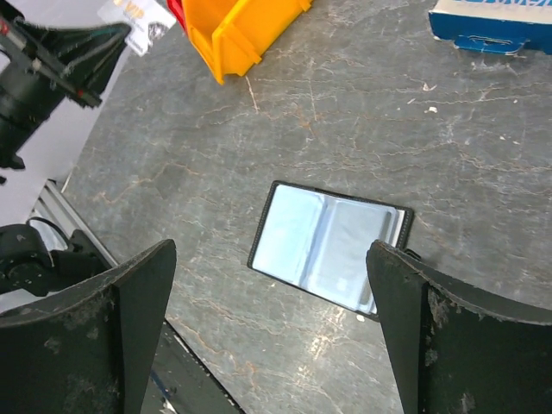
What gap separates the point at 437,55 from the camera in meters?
0.323

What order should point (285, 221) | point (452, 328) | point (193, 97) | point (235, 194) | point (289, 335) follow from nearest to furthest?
point (452, 328) < point (289, 335) < point (285, 221) < point (235, 194) < point (193, 97)

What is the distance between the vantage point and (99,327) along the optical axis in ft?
0.279

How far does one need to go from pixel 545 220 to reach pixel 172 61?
560mm

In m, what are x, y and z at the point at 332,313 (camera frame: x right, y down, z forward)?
(0.055, 0.099, 0.319)

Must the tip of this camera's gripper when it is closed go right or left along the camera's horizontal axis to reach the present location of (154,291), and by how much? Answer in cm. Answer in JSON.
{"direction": "left", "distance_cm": 4.2}

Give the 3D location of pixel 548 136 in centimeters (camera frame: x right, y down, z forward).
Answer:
(21.3, -5.6, 26.0)

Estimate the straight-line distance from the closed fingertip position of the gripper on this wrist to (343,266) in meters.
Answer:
0.181

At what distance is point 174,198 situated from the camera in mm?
483

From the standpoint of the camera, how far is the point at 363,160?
339mm

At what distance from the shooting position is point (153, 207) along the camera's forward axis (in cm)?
50.4

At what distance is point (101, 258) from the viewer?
0.539 metres

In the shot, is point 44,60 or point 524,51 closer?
point 524,51

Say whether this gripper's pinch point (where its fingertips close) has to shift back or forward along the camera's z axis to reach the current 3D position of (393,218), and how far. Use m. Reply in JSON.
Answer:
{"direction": "forward", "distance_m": 0.151}

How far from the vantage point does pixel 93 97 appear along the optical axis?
1.229 ft

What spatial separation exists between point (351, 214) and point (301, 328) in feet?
0.401

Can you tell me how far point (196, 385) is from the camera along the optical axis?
1.255 ft

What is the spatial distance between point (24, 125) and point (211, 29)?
0.280m

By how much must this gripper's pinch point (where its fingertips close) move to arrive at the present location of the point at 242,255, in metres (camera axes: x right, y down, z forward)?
(-0.035, 0.037, 0.243)

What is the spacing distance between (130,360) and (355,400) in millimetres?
250

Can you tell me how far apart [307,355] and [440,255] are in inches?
6.03

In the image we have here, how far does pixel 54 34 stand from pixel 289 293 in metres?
0.368

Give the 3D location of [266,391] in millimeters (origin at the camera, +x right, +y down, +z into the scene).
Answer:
(-8, 183, 336)

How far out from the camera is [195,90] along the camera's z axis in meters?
0.518

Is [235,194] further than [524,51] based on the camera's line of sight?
Yes

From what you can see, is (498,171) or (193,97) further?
(193,97)

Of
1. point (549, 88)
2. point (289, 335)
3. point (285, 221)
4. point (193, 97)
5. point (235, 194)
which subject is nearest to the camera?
point (549, 88)
